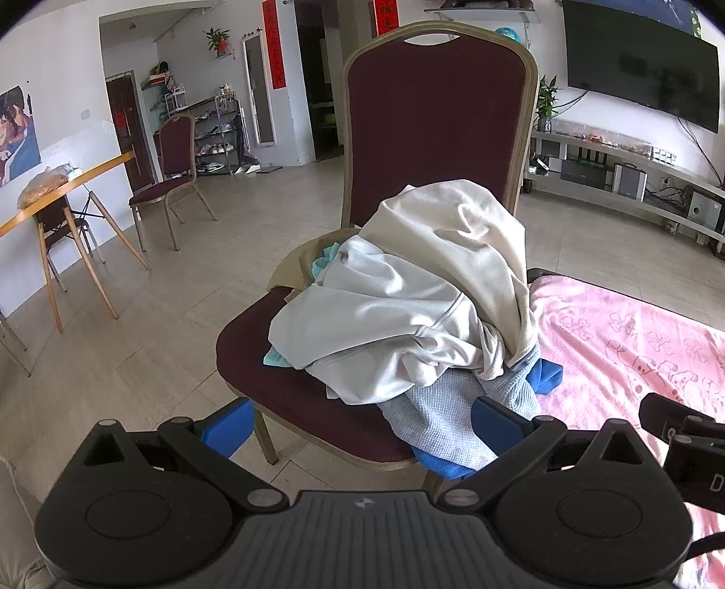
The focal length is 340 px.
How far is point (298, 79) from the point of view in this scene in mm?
2996

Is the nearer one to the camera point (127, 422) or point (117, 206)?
point (127, 422)

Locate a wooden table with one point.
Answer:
(67, 188)

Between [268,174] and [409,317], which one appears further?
[268,174]

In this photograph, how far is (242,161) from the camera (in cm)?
363.7

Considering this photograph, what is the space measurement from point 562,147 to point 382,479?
2.373 m

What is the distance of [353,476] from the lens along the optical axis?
2.528 ft

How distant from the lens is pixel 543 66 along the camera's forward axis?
161.2 cm

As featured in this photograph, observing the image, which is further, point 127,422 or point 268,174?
point 268,174

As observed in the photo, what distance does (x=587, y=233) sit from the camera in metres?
1.664

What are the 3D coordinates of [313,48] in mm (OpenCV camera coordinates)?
(-635, -3271, 3066)

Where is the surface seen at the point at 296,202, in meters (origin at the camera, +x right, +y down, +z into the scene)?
(-0.542, -0.903, 2.475)

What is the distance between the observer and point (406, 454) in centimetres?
36.8

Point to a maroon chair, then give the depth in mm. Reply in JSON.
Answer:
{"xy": [435, 113], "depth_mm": 523}

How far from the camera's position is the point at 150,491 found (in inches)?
2.10

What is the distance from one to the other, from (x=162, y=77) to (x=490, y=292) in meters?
5.576

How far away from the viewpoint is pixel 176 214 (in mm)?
2666

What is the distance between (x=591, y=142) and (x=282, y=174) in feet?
9.691

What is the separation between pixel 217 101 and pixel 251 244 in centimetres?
283.0
